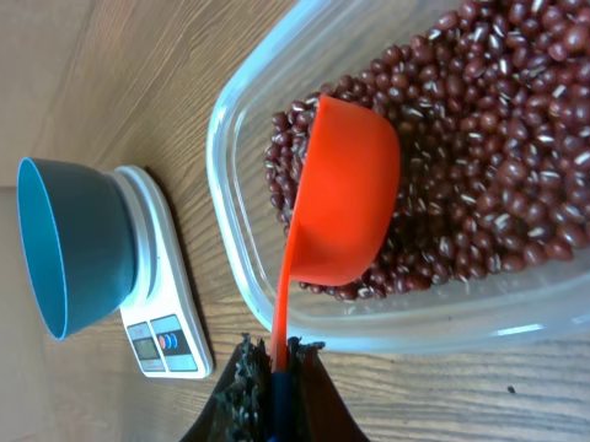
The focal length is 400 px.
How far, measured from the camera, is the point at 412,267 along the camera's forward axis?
15.2 centimetres

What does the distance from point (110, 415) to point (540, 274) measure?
0.690 meters

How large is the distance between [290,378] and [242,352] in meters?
0.011

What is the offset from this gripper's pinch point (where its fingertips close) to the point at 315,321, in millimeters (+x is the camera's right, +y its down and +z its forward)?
(10, 5, 63)

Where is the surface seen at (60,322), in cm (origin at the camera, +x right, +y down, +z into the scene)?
(-22.9, 9.9, 38.4)

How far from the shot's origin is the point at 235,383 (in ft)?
0.227

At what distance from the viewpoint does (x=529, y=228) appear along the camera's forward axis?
0.409 ft

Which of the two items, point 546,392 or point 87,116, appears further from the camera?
point 87,116

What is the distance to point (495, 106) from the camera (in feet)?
0.463

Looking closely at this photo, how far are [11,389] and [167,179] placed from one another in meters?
0.921

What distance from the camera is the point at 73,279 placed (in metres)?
0.301

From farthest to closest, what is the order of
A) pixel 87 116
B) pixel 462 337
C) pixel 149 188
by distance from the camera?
pixel 87 116
pixel 149 188
pixel 462 337

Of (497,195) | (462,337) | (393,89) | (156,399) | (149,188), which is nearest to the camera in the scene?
(462,337)

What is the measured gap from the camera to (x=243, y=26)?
0.271 metres

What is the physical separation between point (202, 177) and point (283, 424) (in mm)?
283

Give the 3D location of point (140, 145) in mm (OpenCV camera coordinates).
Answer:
(-162, -79, 414)

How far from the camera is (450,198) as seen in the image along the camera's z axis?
0.477ft

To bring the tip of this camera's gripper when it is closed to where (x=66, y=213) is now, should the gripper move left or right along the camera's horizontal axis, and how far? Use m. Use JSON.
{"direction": "left", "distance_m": 0.174}

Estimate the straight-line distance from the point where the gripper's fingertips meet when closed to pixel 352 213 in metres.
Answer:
0.044

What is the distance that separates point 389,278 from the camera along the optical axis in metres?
0.157

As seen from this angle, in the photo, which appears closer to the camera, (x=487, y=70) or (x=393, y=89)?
(x=487, y=70)

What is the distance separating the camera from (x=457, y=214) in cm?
14.1

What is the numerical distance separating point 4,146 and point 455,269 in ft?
2.954

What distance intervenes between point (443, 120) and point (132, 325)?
0.402 meters

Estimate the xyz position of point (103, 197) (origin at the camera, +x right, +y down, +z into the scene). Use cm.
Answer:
(-16.3, -2.0, 33.6)

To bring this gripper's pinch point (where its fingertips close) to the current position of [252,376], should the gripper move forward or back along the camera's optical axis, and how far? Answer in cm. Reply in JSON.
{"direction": "back", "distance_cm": 2.2}
